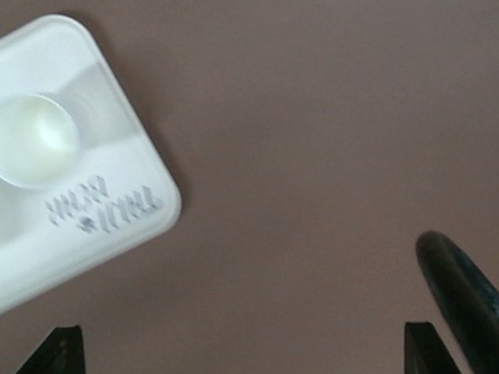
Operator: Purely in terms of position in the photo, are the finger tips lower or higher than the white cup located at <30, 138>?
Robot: Lower.
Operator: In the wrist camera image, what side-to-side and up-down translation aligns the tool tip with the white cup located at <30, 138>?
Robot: Left 20.7 cm / up 1.8 cm.
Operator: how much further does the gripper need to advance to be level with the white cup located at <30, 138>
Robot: 32.3 cm.
